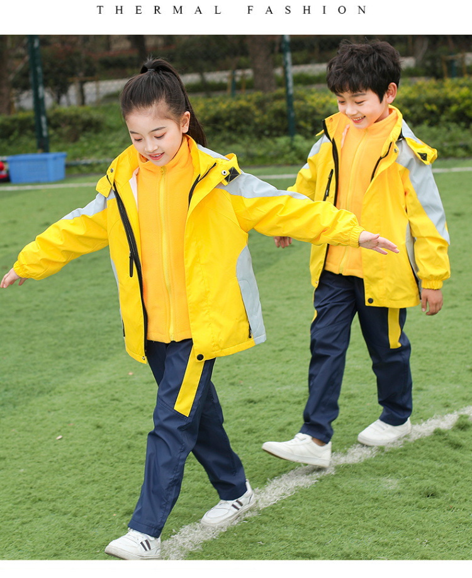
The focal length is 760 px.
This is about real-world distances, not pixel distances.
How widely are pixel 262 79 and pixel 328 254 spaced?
1151cm

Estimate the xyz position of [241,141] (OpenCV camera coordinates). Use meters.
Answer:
(0.09, -2.38, 12.30)

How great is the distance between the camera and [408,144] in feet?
9.64

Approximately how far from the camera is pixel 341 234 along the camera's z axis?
8.19 feet

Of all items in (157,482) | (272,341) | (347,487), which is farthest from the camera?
(272,341)

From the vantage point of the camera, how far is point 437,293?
2.98m

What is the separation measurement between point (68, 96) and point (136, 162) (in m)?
18.6

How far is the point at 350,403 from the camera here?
371 centimetres

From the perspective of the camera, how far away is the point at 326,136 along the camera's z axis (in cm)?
317

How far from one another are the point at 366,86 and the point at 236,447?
5.28 ft

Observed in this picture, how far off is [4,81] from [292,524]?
15393 mm

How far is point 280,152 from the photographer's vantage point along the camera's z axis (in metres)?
11.5

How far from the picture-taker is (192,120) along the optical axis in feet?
8.61

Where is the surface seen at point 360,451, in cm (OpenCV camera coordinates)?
(53, 69, 325)

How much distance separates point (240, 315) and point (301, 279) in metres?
3.31

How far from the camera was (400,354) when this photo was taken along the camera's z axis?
126 inches

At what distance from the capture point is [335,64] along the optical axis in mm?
2979

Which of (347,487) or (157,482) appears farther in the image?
(347,487)

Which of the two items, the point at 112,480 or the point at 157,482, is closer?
the point at 157,482

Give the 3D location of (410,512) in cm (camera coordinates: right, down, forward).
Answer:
(62, 80, 273)

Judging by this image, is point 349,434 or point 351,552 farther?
point 349,434

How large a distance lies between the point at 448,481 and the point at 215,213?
1.39 metres

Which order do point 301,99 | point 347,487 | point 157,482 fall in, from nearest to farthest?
point 157,482 → point 347,487 → point 301,99
